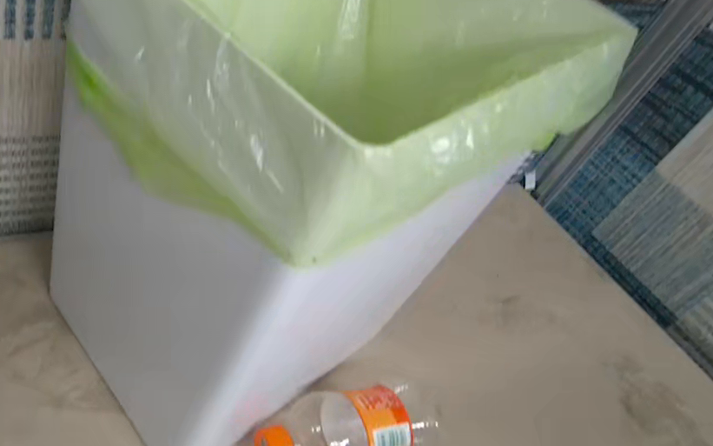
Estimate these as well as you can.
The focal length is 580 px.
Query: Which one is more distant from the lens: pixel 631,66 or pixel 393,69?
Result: Pixel 631,66
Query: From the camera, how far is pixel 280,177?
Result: 0.249m
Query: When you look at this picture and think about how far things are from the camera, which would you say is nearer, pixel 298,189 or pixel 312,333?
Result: Pixel 298,189
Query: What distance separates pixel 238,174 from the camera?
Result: 0.256m
